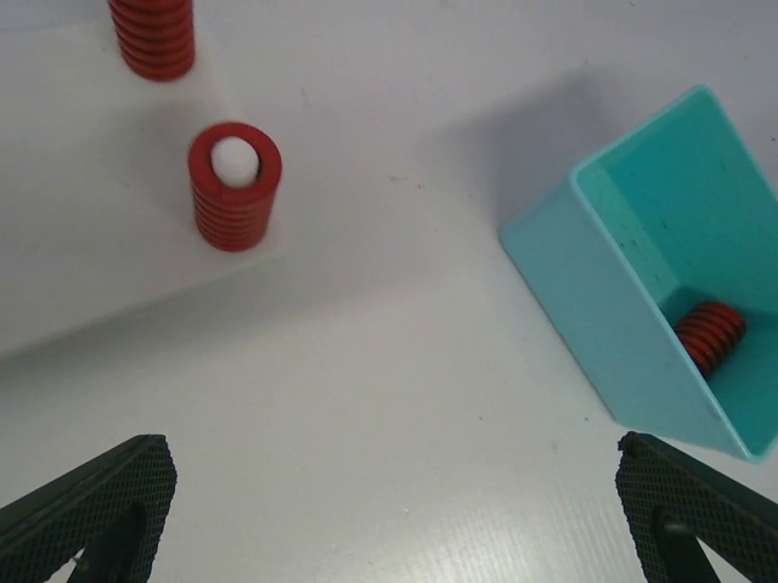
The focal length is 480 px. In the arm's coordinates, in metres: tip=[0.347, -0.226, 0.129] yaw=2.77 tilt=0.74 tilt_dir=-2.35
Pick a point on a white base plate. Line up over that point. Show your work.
White base plate: at (73, 269)
Going straight down, the gripper lands at: (298, 434)
Offset right in the image ≈ -0.089 m
Offset up in the image ≈ 0.063 m
Image right, in the arm's axes = (cos(yaw), sin(yaw)) = (cos(2.77), sin(2.77)) = (-0.932, 0.363)
Image up, in the arm's axes = (-sin(yaw), cos(yaw)) = (-0.363, -0.932)
Move = offset right * image right + offset up * image up = -0.089 * (-0.932, 0.363) + 0.063 * (-0.363, -0.932) = (0.060, -0.091) m
Target = tip + move = (0.347, -0.226) + (0.060, -0.091) = (0.407, -0.317) m
Distance to move = sqrt(0.060^2 + (-0.091)^2) = 0.109 m
Lined up before moving (within 0.02 m)? 0.109 >= 0.02, so no
